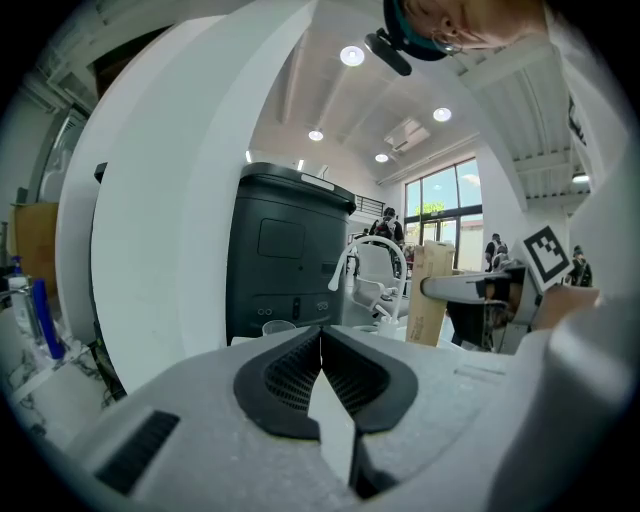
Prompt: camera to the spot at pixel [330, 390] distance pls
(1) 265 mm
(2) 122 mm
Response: 1

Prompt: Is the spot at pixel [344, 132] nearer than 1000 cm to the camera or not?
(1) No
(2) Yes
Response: 2

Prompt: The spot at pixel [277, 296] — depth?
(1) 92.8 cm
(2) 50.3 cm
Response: 2

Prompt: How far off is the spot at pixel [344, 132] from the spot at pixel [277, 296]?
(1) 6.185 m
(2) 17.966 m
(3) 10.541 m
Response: 1

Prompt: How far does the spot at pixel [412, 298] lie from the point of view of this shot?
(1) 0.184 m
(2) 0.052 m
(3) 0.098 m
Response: 1

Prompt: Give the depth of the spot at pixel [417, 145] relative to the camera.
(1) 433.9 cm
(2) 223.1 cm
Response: 1

